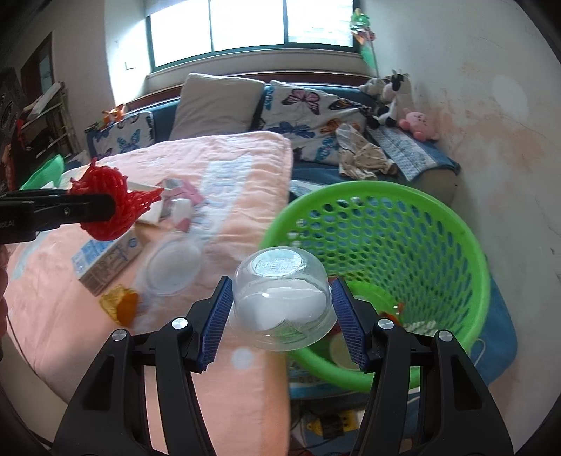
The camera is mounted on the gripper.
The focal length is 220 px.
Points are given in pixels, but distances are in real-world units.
As the crow flies, the spot at pixel (211, 280) to the spot at pixel (340, 368) is 16 cm.
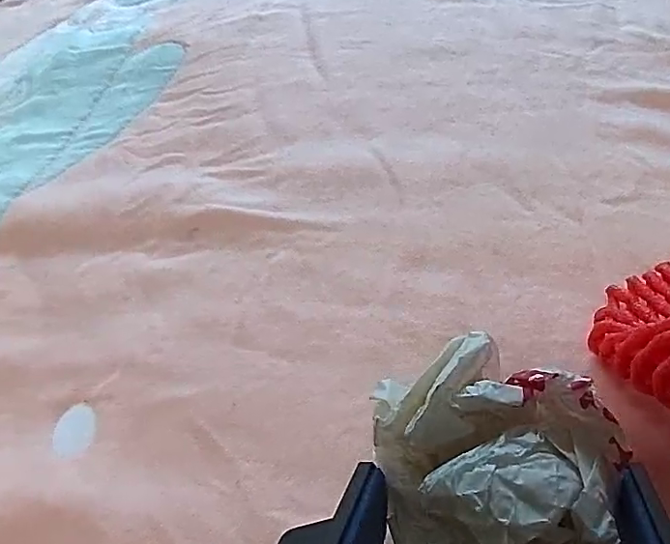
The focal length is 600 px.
As the crow flies, the spot at pixel (215, 325) to the spot at pixel (653, 290) is 14 cm.
